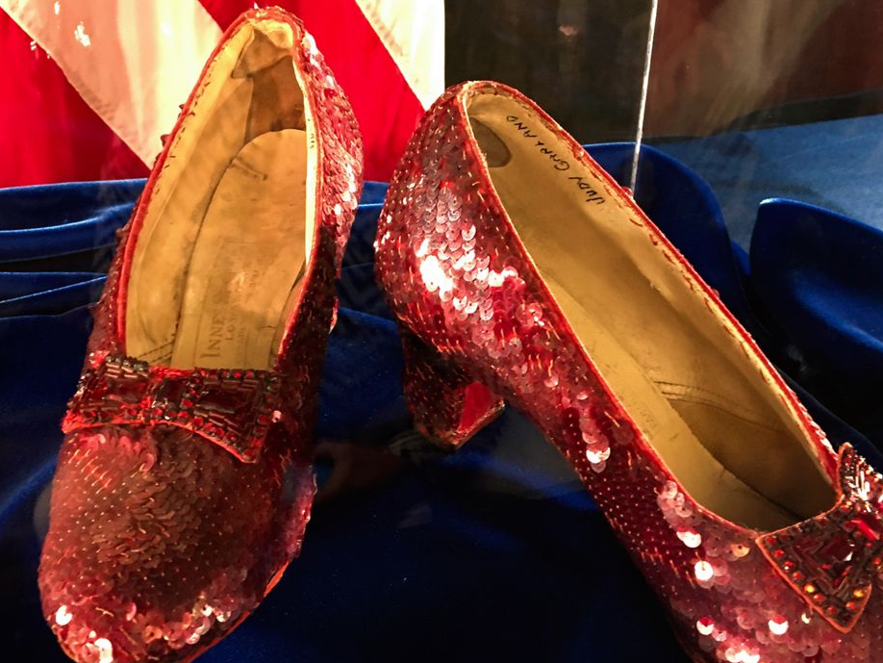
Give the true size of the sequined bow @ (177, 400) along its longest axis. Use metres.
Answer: Around 0.060 m
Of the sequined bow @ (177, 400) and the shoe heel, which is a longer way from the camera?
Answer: The shoe heel
